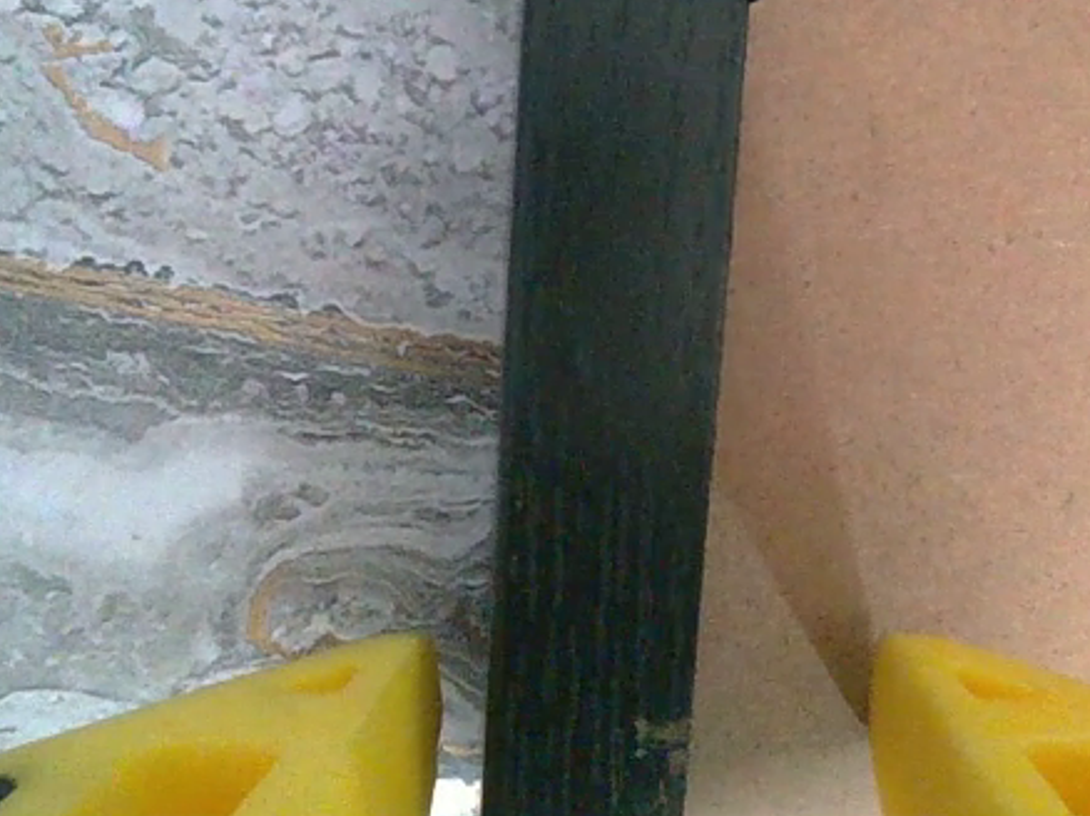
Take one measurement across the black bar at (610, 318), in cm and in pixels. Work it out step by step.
True size ≈ 1.8 cm
Edge pixels: (510, 312), (721, 326)
Size in pixels = √((721 − 510)² + (326 − 312)²) = 211 px
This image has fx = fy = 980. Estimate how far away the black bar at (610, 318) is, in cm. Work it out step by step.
Distance = focal length × true size / size in pixels = 980 × 1.8 / 211 = 8.4 cm
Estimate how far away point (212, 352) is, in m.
0.10
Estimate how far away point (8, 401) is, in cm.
9.9
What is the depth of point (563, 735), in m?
0.09
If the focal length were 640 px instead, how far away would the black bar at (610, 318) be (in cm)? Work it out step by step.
Distance = focal length × true size / size in pixels = 640 × 1.8 / 211 = 5.5 cm
